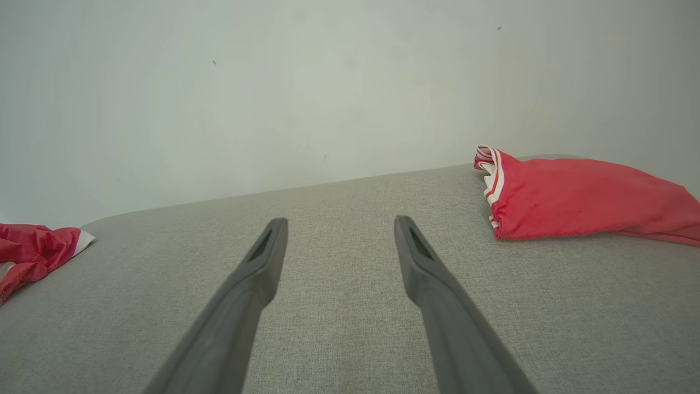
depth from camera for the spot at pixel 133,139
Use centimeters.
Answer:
roughly 65.8 cm
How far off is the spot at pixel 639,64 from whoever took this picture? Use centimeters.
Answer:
roughly 48.2 cm
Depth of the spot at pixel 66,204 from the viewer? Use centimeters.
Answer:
roughly 77.9 cm
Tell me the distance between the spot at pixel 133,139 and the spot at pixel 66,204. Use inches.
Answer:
roughly 14.8 in
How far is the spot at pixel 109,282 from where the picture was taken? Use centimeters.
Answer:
roughly 33.2 cm
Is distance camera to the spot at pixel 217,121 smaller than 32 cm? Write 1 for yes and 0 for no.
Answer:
0
